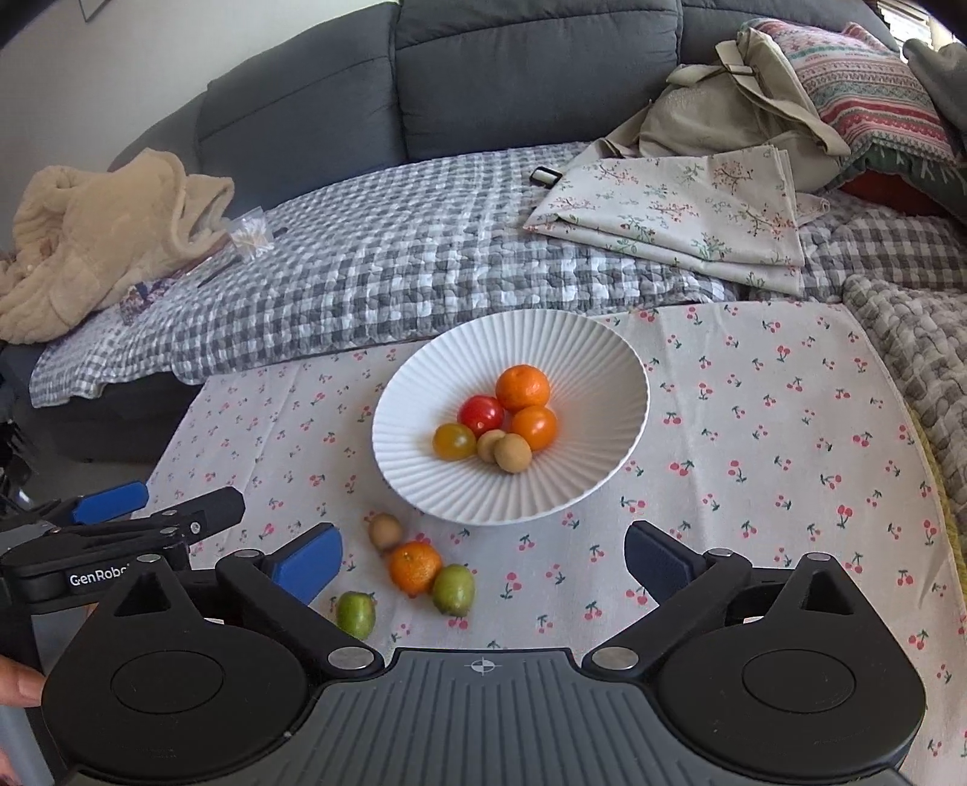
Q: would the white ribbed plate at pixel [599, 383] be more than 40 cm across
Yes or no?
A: No
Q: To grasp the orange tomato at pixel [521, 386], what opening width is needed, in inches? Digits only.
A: 1.7
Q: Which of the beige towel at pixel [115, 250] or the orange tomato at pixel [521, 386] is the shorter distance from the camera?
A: orange tomato
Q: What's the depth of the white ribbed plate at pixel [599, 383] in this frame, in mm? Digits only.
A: 350
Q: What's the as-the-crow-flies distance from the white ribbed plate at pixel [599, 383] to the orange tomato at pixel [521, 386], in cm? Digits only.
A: 6.2
